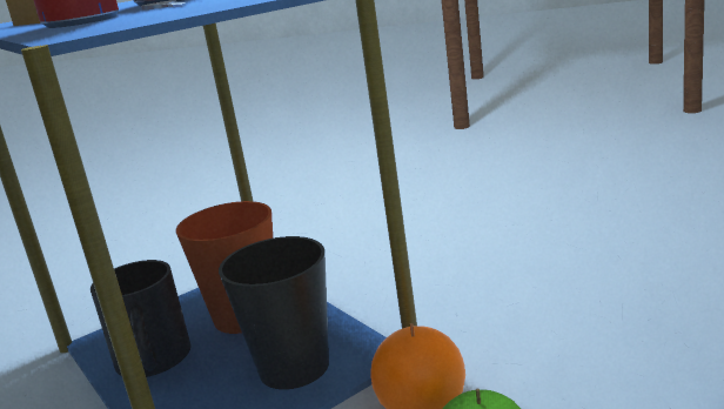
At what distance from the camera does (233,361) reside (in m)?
0.64

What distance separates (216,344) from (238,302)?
0.430 feet

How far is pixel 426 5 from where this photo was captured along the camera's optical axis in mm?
2479

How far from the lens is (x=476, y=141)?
1.14m

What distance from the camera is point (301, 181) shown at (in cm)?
108.1

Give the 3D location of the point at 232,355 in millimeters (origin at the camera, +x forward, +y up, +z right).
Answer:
(645, -137, -118)

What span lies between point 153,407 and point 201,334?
223mm

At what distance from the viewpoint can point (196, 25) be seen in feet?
1.40

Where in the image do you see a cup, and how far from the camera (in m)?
(281, 308), 0.546 m

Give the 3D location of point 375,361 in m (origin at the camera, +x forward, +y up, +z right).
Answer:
(0.525, -0.116, 0.010)

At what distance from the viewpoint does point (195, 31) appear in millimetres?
2715

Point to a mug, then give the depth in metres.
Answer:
[151, 314], 0.617 metres

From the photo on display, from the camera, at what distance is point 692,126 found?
1.06 m

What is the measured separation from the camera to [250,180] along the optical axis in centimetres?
112.1
